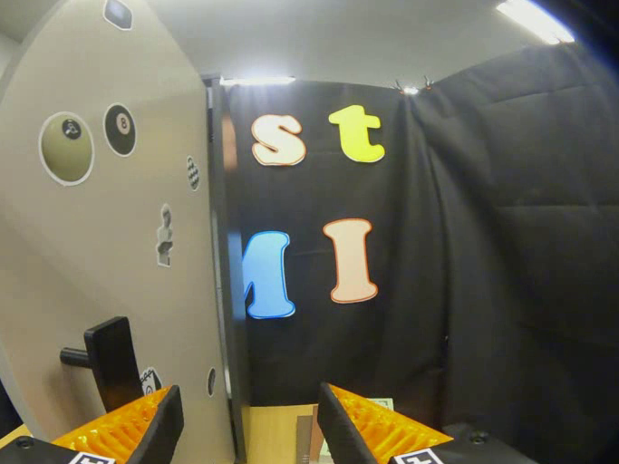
Operator: what depth is the point at [364, 139] at
Roughly is fine.
Robot: 40 inches, roughly.
Operator: For this image, determine the depth of the point at [236, 87]. Roughly is fine.
Robot: Its depth is about 38 inches.
Operator: Work out how far the point at [402, 186] is from the camera's viewpoint. Roughly is fine.
Robot: Somewhere near 39 inches.
Operator: Judging by depth only, is the point at [142, 449] nearer to the viewer than the point at [377, 224]? Write 1 for yes and 0 for no.
Robot: 1
Operator: How far away from the viewer does the point at [210, 100] sit? Roughly is fine.
Robot: Roughly 16 inches.
Operator: Report the depth value at the point at [257, 167]. Roughly is fine.
Robot: The point at [257, 167] sits about 36 inches away.
Operator: Distance from the point at [257, 167] to the point at [142, 449]? Roughly is fine.
Robot: Best guess: 36 inches.
Operator: how far apart the point at [210, 100] and the point at [236, 87]
Roughly is fine.
Robot: That's roughly 27 inches.
